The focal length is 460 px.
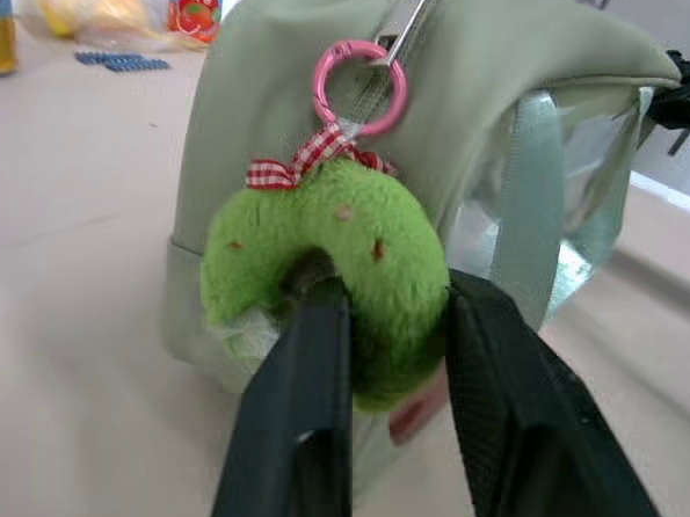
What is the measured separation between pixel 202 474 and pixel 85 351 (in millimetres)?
75

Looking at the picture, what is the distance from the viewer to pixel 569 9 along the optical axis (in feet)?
0.401

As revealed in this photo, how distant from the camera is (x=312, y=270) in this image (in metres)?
0.107

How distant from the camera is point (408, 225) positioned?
0.282 feet

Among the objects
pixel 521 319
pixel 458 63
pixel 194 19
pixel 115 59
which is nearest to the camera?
pixel 521 319

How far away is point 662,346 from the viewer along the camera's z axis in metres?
0.295

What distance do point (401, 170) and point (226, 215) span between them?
4.2 centimetres

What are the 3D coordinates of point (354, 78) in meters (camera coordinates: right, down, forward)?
(0.002, -0.044, 0.112)

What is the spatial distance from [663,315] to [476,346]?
0.341 meters

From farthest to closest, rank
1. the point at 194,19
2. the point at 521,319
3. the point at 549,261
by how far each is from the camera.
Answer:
the point at 194,19
the point at 549,261
the point at 521,319

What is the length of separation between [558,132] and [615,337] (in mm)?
220

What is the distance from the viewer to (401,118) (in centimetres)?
10.8

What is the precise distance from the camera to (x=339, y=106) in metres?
0.111

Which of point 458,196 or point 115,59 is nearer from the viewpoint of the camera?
point 458,196

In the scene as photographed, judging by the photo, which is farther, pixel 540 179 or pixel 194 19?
pixel 194 19

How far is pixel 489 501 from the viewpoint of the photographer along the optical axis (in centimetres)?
6.6

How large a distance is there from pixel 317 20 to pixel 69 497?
15.4 centimetres

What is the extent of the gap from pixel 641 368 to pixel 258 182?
272 millimetres

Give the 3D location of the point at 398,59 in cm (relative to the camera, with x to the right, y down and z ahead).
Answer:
(1.2, -4.6, 10.5)

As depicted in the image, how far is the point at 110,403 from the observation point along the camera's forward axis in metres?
0.168

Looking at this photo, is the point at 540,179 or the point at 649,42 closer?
the point at 540,179

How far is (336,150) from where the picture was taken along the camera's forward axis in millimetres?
101

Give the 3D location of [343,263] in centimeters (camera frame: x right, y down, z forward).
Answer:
(0.0, 0.1, 8.8)
